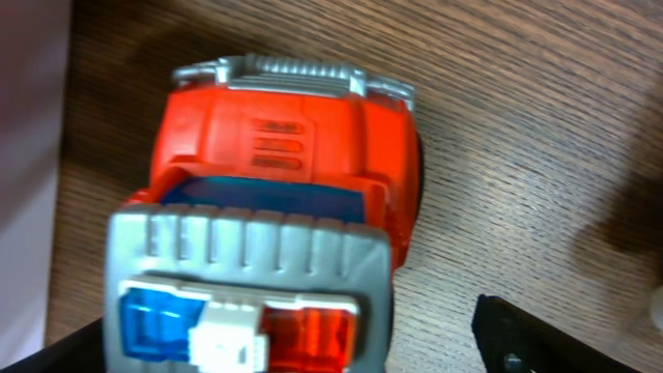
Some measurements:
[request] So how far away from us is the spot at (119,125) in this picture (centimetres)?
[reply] 10.5 cm
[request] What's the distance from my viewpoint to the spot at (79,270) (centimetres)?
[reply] 12.3 cm
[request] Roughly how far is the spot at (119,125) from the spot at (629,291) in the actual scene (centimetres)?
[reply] 18.3 cm
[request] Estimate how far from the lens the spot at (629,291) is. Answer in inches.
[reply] 4.7 in
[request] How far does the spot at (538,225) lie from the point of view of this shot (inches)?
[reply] 4.4 in
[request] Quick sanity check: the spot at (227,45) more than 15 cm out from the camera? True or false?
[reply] False
